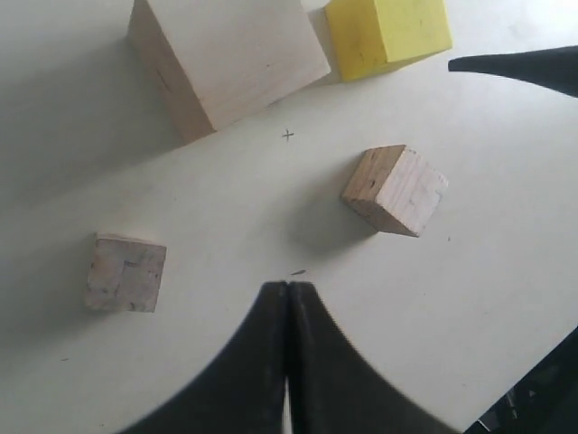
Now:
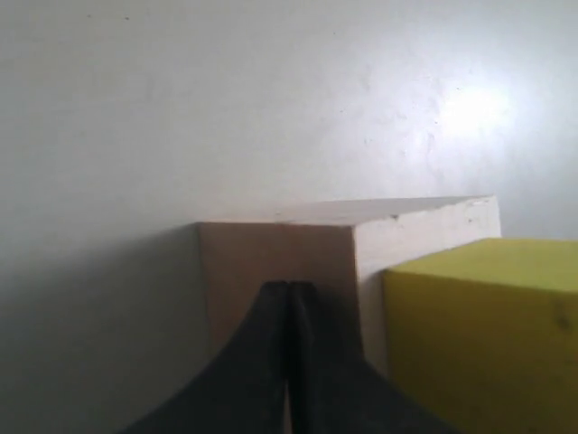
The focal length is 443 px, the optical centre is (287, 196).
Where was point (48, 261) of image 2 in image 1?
[64, 32]
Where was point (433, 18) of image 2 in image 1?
out of view
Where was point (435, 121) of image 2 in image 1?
out of view
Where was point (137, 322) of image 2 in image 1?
[118, 69]
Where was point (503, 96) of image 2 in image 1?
out of view
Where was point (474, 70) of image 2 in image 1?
out of view
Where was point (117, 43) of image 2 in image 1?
out of view
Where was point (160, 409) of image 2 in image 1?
on the gripper
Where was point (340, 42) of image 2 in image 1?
out of view
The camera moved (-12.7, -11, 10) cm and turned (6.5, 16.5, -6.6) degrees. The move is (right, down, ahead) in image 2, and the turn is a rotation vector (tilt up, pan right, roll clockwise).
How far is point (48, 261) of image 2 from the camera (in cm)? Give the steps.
In image 1: (64, 32)
Lens distortion: small
Corrected for the turn = (64, 32) rotated by (-6.5, -16.5, 6.6) degrees = (-90, 23)
Disparity in y = 23 − 261 = -238 px
Pixels from centre = 23 − 196 = -173 px
Depth = (focal length × move down − pixels from centre × move ahead) ÷ disparity = (443 × (-11) − (-173) × 10) ÷ (-238) = (-4873 − (-1730)) ÷ (-238) = -3143 ÷ (-238) = 13.2 cm
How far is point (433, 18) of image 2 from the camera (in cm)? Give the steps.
In image 1: out of view, so can't triangulate
Depth ≈ 27.6 cm
